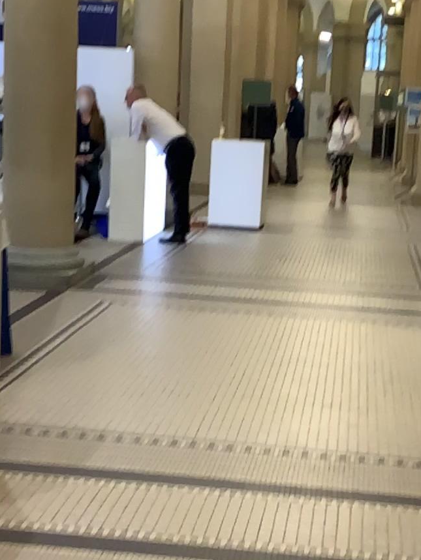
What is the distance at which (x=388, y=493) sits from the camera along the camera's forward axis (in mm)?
3881

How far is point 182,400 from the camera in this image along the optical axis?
16.5 feet

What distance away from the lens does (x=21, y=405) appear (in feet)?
15.8

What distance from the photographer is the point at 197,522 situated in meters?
3.61

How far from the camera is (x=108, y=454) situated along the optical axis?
4244mm
